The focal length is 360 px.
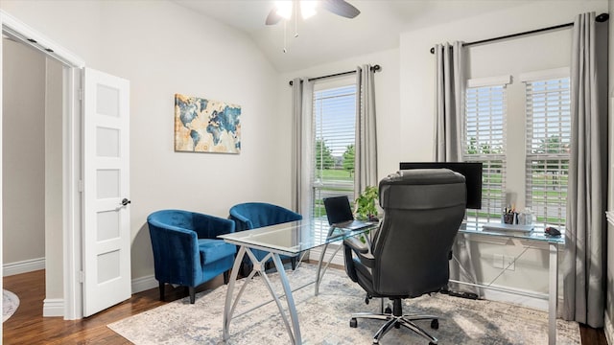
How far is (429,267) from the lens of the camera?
2.43 m

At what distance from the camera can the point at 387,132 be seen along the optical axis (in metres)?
4.43

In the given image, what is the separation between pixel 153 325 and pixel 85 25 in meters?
2.74

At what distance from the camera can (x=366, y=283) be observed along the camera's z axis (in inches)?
99.3

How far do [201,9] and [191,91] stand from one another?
99cm

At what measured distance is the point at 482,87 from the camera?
11.9 feet

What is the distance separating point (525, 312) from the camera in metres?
3.22

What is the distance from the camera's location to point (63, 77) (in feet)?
10.0

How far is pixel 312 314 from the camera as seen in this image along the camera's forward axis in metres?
3.14

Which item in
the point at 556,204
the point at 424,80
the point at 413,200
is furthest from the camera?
the point at 424,80

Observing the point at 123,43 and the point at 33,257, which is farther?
the point at 33,257

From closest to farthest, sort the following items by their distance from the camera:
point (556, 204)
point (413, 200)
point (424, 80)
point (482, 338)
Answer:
point (413, 200) → point (482, 338) → point (556, 204) → point (424, 80)

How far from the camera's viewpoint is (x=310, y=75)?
5176 millimetres

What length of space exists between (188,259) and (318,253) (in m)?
2.17

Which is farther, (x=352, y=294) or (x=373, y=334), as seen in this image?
(x=352, y=294)

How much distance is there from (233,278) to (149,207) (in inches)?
70.5

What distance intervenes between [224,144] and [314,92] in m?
1.53

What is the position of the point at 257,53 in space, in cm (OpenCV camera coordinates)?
(-72, -174, 517)

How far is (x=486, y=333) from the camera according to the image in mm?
2779

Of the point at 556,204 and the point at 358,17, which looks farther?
the point at 358,17

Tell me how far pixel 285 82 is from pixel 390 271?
382cm

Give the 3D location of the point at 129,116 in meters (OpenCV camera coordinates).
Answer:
(-1.75, -0.55, 3.50)

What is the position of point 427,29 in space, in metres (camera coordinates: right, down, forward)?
(1.32, -1.57, 3.89)
